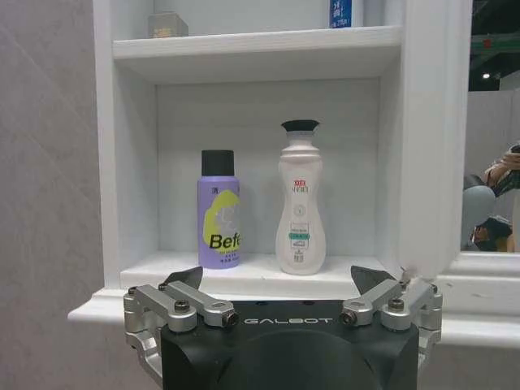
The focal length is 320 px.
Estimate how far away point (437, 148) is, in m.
0.253
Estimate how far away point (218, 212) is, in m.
0.322
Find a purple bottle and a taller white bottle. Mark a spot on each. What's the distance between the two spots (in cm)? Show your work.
Purple bottle: pixel (218, 215), depth ≈ 32.3 cm
Taller white bottle: pixel (301, 207), depth ≈ 30.1 cm
Offset across the image ≈ 8.1 cm
Depth offset = 32.3 - 30.1 = 2.2 cm
Straight-line distance = √(offset across the image² + depth offset²) = √(8.1² + 2.2²) = 8.4 cm
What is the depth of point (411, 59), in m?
0.252
